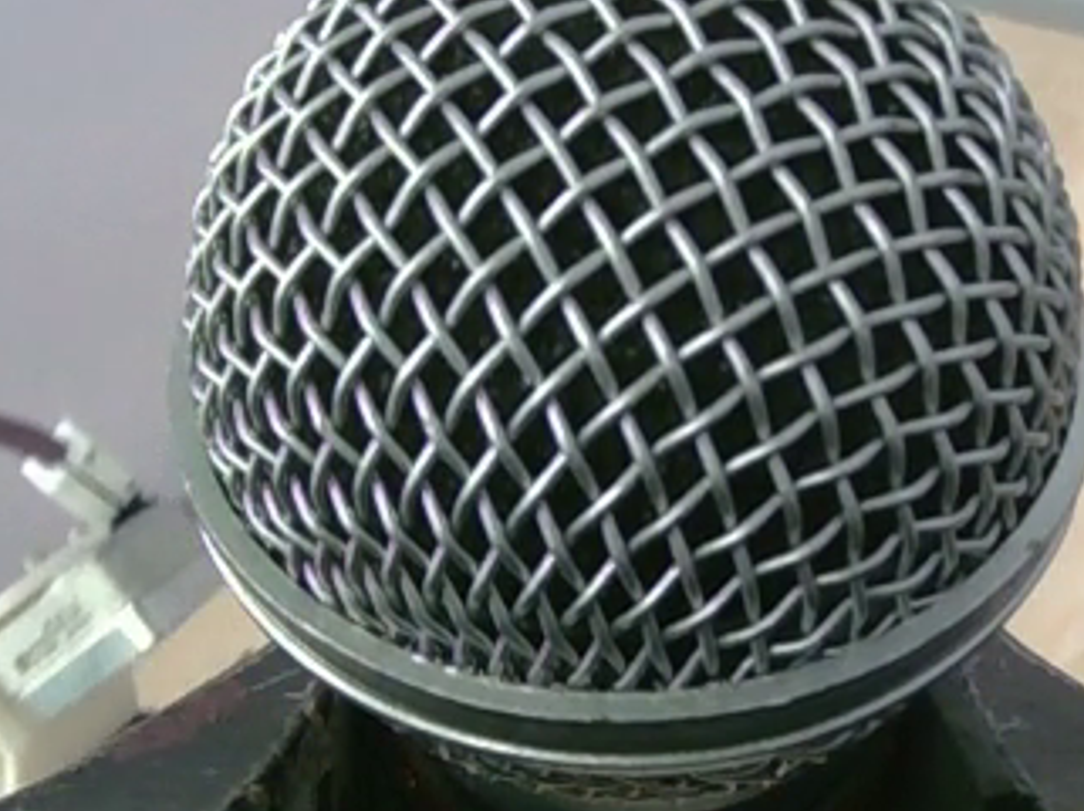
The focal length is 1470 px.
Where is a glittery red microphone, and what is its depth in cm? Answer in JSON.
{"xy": [633, 383], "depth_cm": 7.2}
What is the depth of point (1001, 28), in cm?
75.3
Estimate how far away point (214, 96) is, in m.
0.786
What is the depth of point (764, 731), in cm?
7.7
